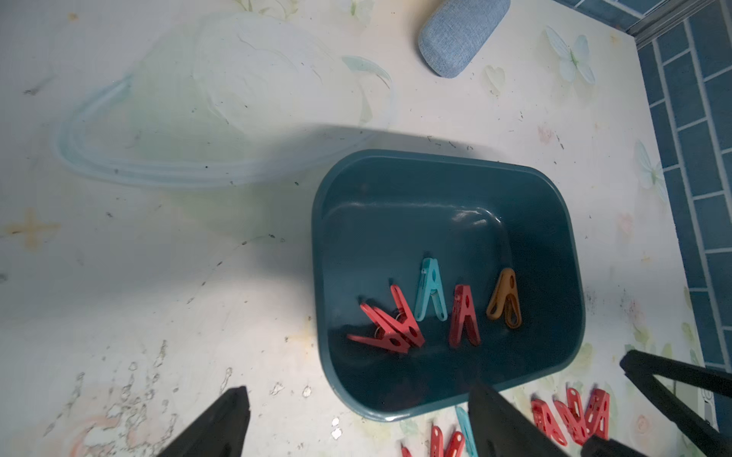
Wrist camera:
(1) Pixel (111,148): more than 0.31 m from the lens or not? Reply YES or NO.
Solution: NO
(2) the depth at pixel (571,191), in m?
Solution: ~0.359 m
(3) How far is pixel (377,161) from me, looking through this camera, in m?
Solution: ~0.181 m
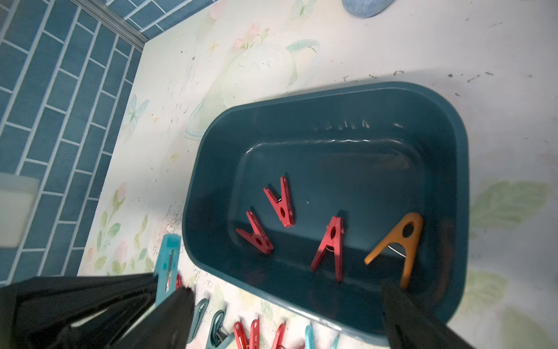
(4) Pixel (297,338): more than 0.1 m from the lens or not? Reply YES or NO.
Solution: YES
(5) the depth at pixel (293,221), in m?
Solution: ~0.226 m
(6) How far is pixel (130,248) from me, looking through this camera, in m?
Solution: ~0.390 m
